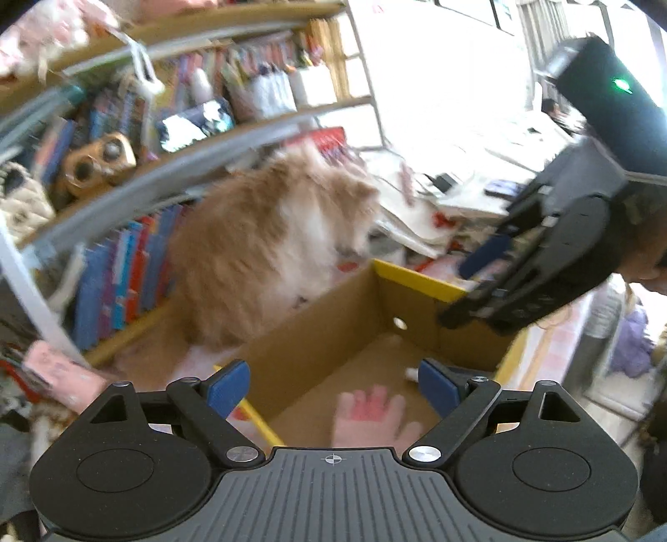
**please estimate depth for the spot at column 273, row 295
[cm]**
Close to 45.9 centimeters.

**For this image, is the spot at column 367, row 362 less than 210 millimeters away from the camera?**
no

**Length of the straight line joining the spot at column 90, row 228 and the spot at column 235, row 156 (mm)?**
About 435 millimeters apart.

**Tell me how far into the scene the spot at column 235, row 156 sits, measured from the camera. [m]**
Its depth is about 0.759 meters.

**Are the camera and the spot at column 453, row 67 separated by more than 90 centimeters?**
yes

